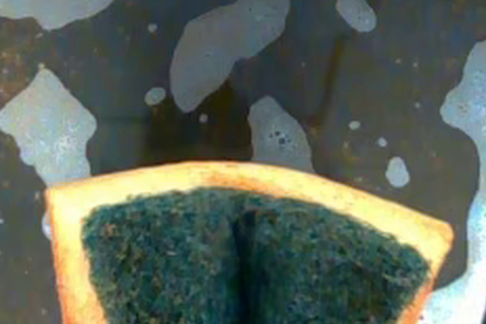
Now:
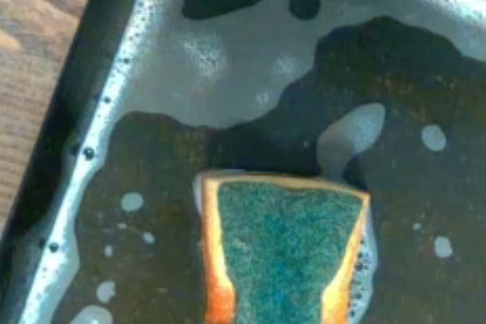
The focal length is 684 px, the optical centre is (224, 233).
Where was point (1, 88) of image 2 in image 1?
out of view
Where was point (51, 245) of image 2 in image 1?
out of view
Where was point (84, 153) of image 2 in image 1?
out of view
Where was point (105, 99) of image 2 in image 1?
out of view
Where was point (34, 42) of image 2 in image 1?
out of view
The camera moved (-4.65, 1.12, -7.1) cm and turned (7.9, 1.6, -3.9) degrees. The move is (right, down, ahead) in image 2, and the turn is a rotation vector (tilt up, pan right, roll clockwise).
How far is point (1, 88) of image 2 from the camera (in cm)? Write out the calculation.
Same point in image 1: out of view, so can't triangulate
Depth ≈ 24.2 cm
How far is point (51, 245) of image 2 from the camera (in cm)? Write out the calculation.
Same point in image 1: out of view, so can't triangulate
Depth ≈ 23.7 cm
